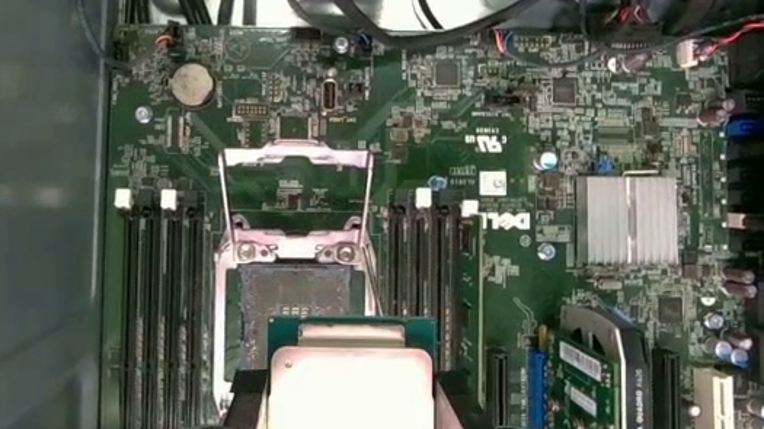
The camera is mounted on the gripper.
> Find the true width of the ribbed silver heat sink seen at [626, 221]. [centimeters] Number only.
4.7
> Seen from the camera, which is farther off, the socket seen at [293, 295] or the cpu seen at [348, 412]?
socket
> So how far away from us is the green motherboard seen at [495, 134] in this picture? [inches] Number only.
11.1
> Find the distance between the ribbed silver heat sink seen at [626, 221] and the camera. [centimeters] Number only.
26.8
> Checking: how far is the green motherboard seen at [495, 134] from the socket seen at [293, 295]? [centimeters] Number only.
12.4
